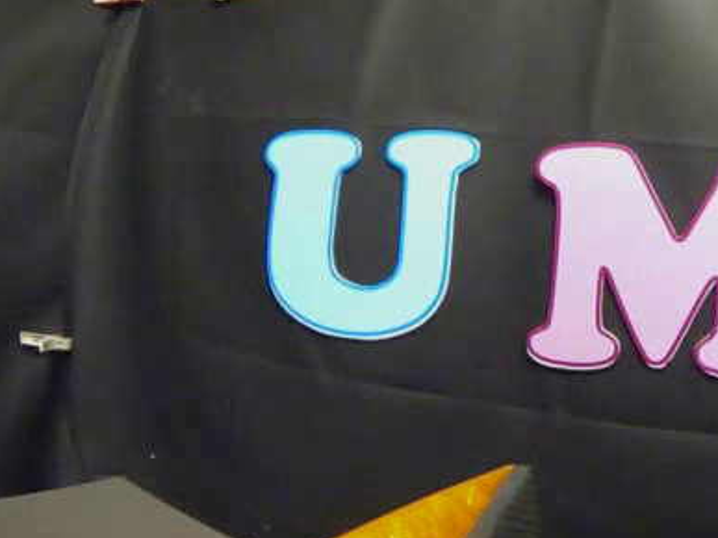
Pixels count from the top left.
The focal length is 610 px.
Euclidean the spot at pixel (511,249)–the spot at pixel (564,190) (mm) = 111
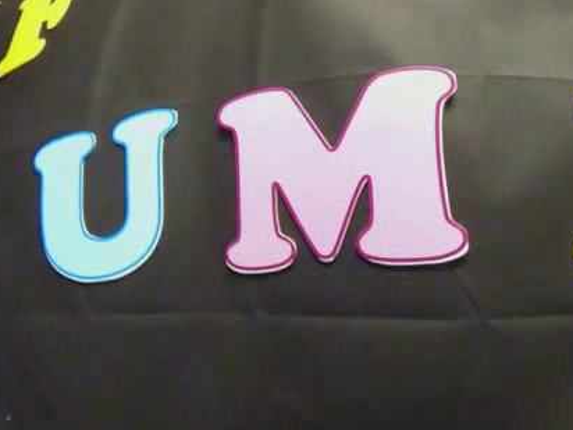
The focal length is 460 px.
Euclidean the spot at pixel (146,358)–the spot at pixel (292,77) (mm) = 625
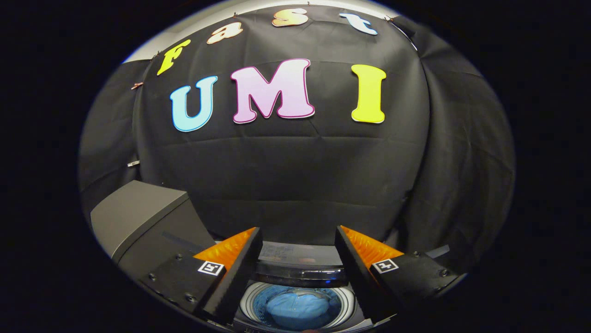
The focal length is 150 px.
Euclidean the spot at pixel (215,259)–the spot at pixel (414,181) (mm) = 907
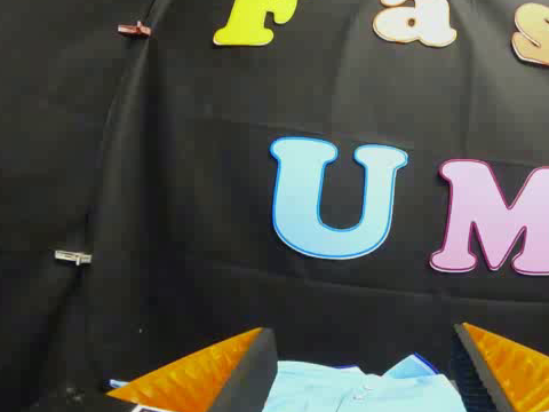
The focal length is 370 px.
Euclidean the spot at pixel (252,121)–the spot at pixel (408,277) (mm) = 618
